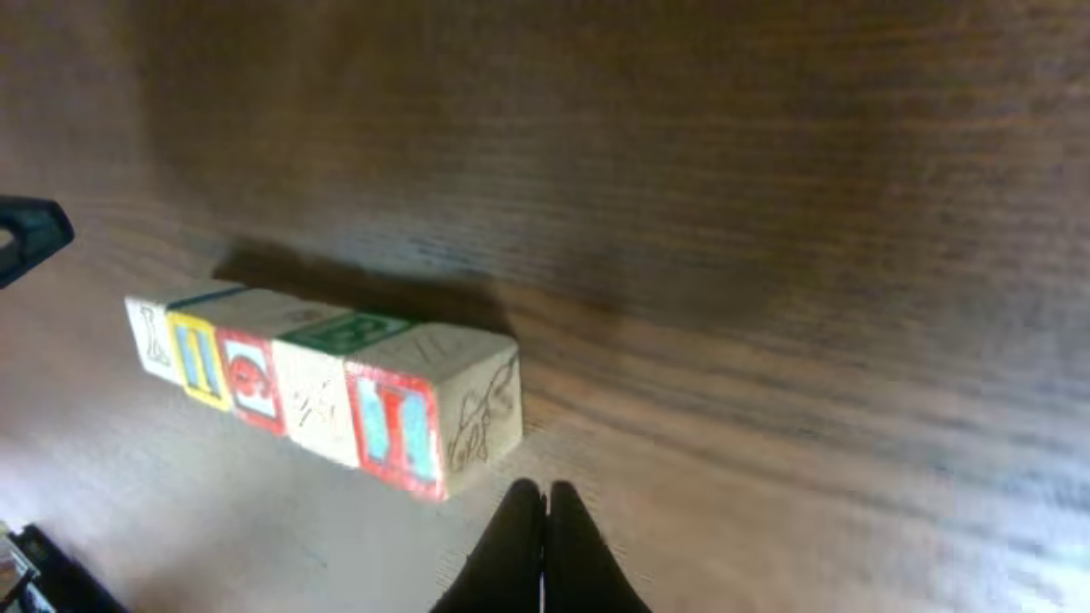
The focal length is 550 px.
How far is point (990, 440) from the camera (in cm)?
8.8
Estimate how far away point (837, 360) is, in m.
0.10
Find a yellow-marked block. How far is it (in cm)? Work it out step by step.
Pixel: (198, 360)
Opposite edges: (187, 315), (208, 404)
Size in the image = √((208 - 187)² + (404 - 315)²) = 91 px
Actual size ≈ 2.9 cm
Depth = focal length · actual size / size in the image = 550 · 2.9 / 91 = 17.5 cm
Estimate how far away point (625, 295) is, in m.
0.12
